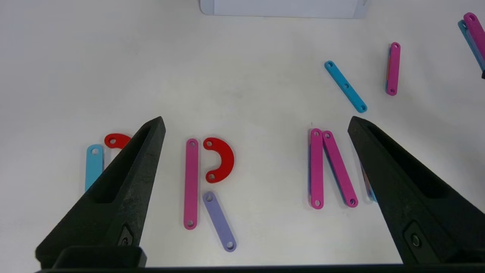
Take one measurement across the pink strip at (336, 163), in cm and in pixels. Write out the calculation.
Real size: about 13.0 cm
Opposite edges: (325, 131), (353, 207)
Size in the image = sqrt((353 - 325)^2 + (207 - 131)^2) = 81 px
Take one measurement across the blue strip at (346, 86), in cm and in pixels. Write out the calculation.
Real size: about 11.8 cm
Opposite edges: (327, 61), (364, 111)
Size in the image = sqrt((364 - 327)^2 + (111 - 61)^2) = 62 px
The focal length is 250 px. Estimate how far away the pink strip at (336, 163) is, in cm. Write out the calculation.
Depth = focal length * real size / size in the image = 250 * 13.0 / 81 = 40.1 cm
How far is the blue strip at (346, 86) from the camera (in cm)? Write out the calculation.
Depth = focal length * real size / size in the image = 250 * 11.8 / 62 = 47.6 cm
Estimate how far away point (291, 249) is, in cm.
35.6
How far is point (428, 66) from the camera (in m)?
0.53
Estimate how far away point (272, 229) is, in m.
0.36
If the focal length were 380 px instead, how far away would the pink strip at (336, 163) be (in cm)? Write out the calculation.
Depth = focal length * real size / size in the image = 380 * 13.0 / 81 = 61.0 cm
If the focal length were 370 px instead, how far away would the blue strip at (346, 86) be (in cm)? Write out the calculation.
Depth = focal length * real size / size in the image = 370 * 11.8 / 62 = 70.4 cm
